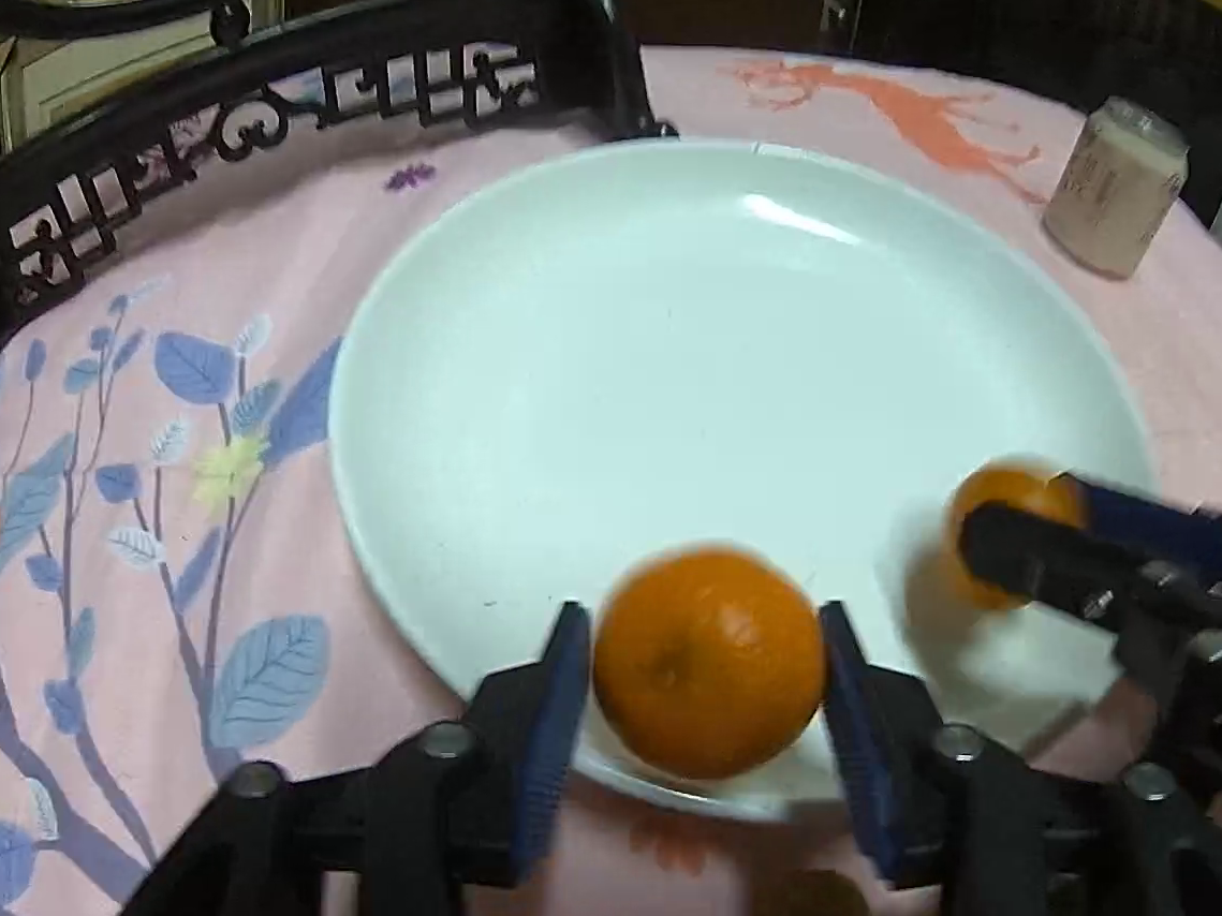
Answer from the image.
How much jaw opening does the orange fruit near <707, 670> require? -> Approximately 0.037 meters
In the actual world, the orange fruit near <707, 670> is how far from the white plate near <635, 351>? -> Approximately 0.143 meters
What's the depth of the white plate in this frame? -> Approximately 0.217 meters
